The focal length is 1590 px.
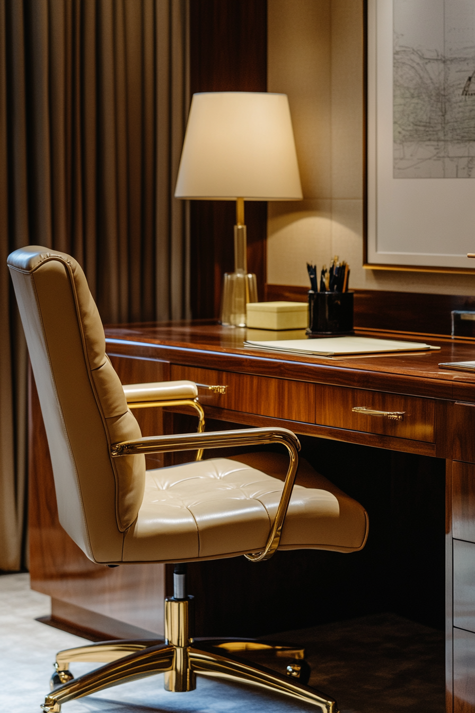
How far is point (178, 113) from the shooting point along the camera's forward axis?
18.2 feet

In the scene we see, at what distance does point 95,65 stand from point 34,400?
4.14ft

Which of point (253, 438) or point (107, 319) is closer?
point (253, 438)

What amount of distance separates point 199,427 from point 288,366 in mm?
460

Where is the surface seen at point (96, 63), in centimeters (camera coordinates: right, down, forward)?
(-47, -98, 535)

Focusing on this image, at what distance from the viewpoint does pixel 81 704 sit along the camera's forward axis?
3.79 metres

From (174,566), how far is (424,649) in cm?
82

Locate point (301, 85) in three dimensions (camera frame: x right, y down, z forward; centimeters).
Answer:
(21, -87, 509)

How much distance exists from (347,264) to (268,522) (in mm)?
1368

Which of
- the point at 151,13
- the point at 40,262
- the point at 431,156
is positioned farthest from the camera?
the point at 151,13

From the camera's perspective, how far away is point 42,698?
3.81 m

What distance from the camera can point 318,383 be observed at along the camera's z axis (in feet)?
11.4

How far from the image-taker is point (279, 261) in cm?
530

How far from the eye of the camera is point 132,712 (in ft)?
12.1

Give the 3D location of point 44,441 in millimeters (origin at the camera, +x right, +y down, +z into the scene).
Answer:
(-564, 248, 4655)

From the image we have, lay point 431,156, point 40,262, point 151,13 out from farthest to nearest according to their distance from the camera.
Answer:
point 151,13
point 431,156
point 40,262

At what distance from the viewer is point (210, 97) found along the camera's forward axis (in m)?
4.80

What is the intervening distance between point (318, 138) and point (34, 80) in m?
0.95

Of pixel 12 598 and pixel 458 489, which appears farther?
pixel 12 598

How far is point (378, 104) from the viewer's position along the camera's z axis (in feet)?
15.1

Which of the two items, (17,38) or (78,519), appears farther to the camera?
(17,38)

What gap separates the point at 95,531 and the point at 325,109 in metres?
2.18

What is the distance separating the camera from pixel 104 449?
312 centimetres
